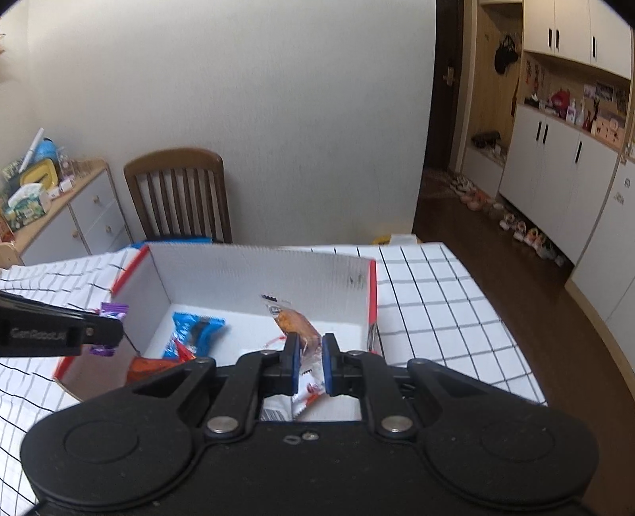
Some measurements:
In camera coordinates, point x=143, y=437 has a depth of 1.8 inches.
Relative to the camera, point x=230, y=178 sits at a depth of 41.5 inches.
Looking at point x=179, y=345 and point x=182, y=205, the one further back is point x=182, y=205.
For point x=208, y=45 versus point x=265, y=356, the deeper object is point x=208, y=45.
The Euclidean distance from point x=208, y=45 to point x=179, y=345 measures 38.0 inches.
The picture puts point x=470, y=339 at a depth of 13.4 inches.
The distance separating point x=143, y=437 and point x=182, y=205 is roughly 46.0 inches.
